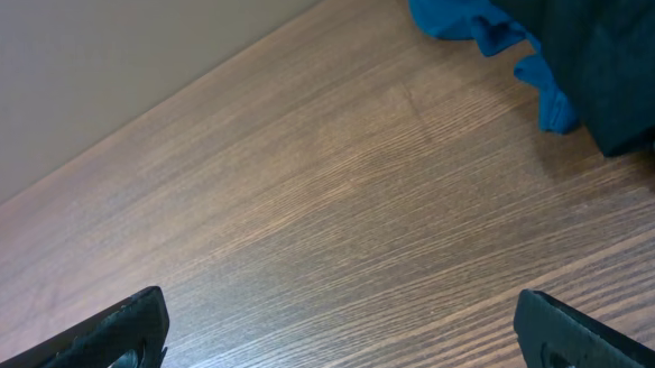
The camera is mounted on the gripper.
(1) gripper needs to back off from the black garment at (619, 23) — up or down in the frame?
Solution: Down
(2) Would a 0.2 metres forward shift leave the gripper's fingertips beyond the black garment at (619, 23)?
Solution: Yes
(3) As pictured, is the black garment at (619, 23) to the left or the right of the gripper fingers?
Solution: Right
